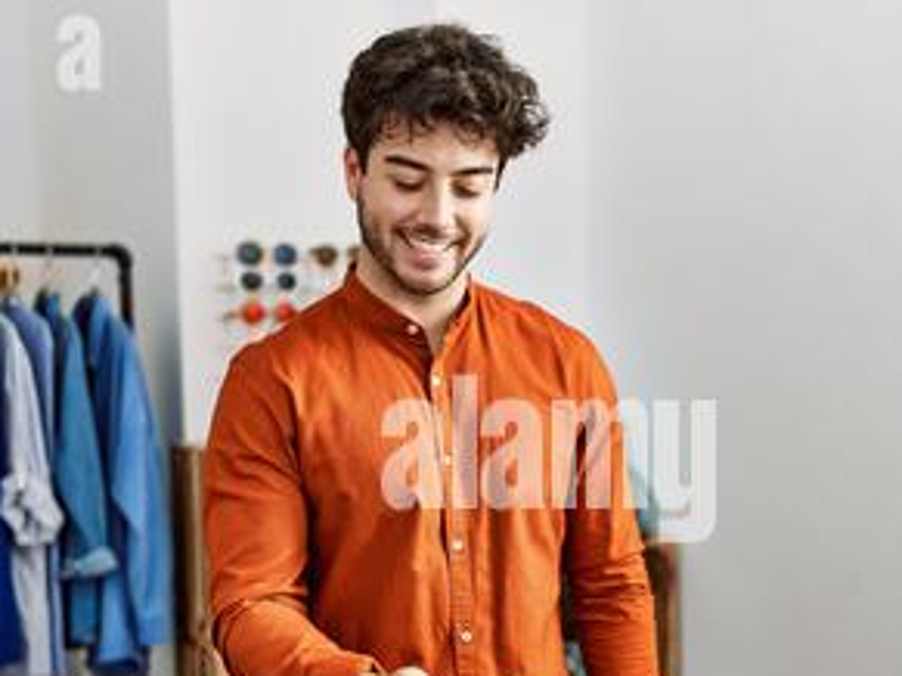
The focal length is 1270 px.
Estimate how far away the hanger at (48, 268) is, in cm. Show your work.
Edges: (50, 244), (44, 289)
Actual span ≈ 10.1 cm
Apparent span = √((50 - 44)² + (289 - 244)²) = 45 px
Depth = focal length × actual span / apparent span = 1270 × 10.1 / 45 = 285.0 cm
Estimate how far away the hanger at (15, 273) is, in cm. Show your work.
Edges: (10, 241), (16, 294)
Actual span ≈ 10.6 cm
Apparent span = √((16 - 10)² + (294 - 241)²) = 53 px
Depth = focal length × actual span / apparent span = 1270 × 10.6 / 53 = 254.0 cm
